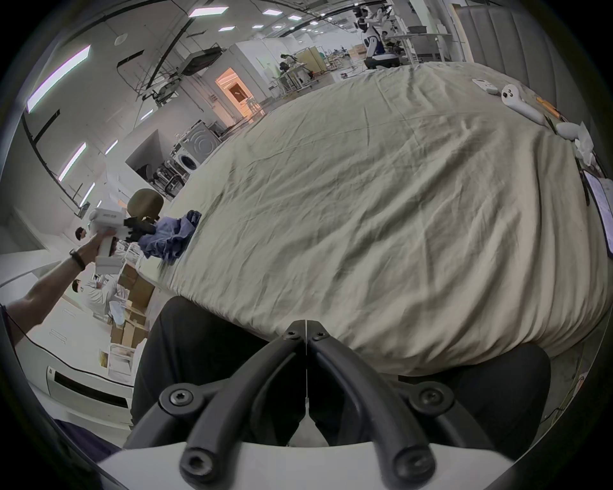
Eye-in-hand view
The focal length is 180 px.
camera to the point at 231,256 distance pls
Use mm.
approx. 267 millimeters
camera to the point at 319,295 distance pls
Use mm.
approx. 168 millimeters
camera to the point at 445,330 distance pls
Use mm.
approx. 100 millimeters
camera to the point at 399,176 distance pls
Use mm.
approx. 197 millimeters
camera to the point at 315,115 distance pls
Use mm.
approx. 456 millimeters
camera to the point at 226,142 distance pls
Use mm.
approx. 1046 millimeters
